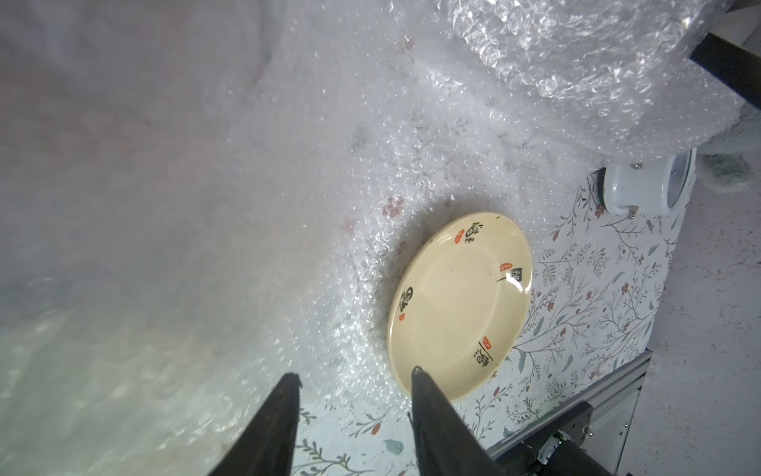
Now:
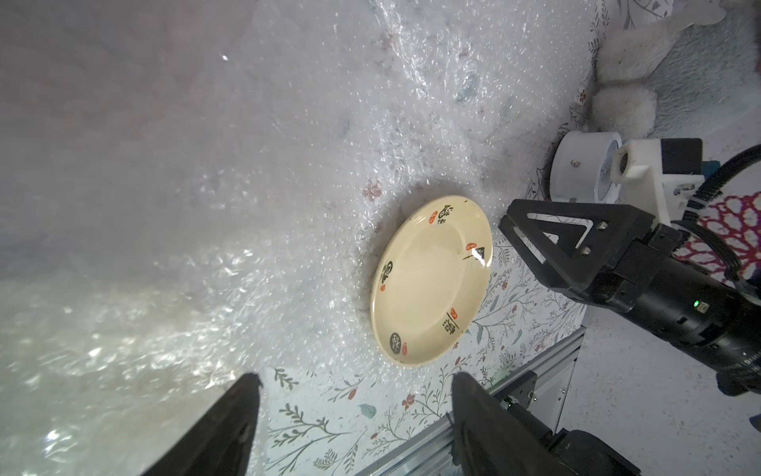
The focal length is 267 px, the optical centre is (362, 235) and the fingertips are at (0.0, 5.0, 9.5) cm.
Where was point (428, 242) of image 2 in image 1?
[455, 264]
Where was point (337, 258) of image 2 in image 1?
[353, 284]
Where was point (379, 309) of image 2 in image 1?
[398, 341]
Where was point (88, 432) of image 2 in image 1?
out of view
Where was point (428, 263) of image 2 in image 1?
[455, 287]
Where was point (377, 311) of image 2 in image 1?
[395, 342]
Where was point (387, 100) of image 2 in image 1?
[403, 109]
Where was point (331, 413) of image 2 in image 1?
[353, 449]
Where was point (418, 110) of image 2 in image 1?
[439, 118]
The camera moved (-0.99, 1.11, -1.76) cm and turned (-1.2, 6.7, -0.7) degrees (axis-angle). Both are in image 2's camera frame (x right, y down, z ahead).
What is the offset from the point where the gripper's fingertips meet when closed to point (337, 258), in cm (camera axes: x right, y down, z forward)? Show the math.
In image 1: (353, 284)
Lens distortion: small
With the camera's turn undone = (353, 284) rotated by (1.2, -6.7, 0.7) degrees = (321, 278)
Disparity in y = 278 - 258 = 20 px
Pixels from centre = 278 - 235 = 43 px
Depth = (focal length × move down - pixels from centre × move ahead) / disparity = (267 × 1.11 - 43 × (-1.76)) / 20 = (296.37 - (-75.68)) / 20 = 372.05 / 20 = 18.6 cm
Right of the camera = (x - centre x) × depth / focal length = (337 - 362) × 18.6 / 267 = -1.7 cm
Down from the camera = (y - centre y) × depth / focal length = (258 - 235) × 18.6 / 267 = 1.6 cm
Offset = (right, down, depth) - fingertips = (-1.7, 1.6, 18.6) - (0.0, 5.0, 9.5) = (-1.7, -3.4, 9.1) cm
Would closing now pinch that exact spot? no
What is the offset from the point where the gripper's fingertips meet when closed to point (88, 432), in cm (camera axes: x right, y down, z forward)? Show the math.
In image 1: out of view, so can't triangulate
Estimated depth ≈ 13.6 cm
Right of the camera ≈ -14.0 cm
Down from the camera ≈ 9.5 cm
Offset = (right, down, depth) - fingertips = (-14.0, 9.5, 13.6) - (0.0, 5.0, 9.5) = (-14.0, 4.5, 4.1) cm
Would closing now pinch that exact spot? no
